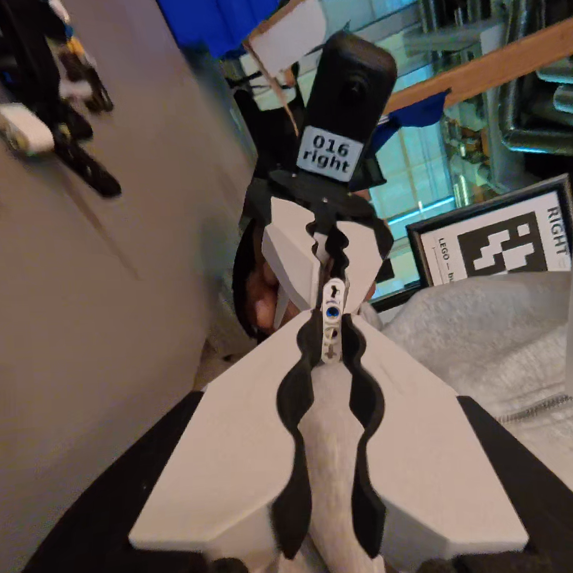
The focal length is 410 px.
> How much more distant from the viewpoint is pixel (236,332) than pixel (308,228)? Tell me briefly.
By about 0.072 metres.
> From this vantage point, how far off is pixel (244,478)? Tell me briefly.
Roughly 0.071 metres from the viewpoint.
> Estimate depth: pixel (529,170). Tell me briefly.
The depth is 3.814 metres.
> Find the distance between pixel (283,187) and the camera. Tell me briefly.
Estimated at 0.259 metres.
